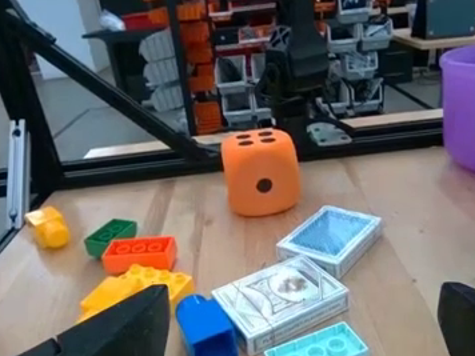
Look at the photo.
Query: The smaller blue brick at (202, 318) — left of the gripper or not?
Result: yes
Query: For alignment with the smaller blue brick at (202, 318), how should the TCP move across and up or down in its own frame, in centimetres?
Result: The in-plane displacement from the gripper axis to the smaller blue brick at (202, 318) amounts to 5.4 centimetres to the left and 11.2 centimetres down.
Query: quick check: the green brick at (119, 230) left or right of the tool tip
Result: It's left for the green brick at (119, 230).
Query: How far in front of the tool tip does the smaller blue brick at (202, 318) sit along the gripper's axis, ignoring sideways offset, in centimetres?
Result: The smaller blue brick at (202, 318) is 16.6 centimetres ahead.
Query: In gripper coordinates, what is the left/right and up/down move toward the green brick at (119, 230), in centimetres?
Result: To line the gripper up with the green brick at (119, 230) in its own frame, it should move 16.2 centimetres to the left and 10.8 centimetres down.
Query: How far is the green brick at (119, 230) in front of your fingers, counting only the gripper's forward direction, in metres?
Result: 0.325 metres or so.
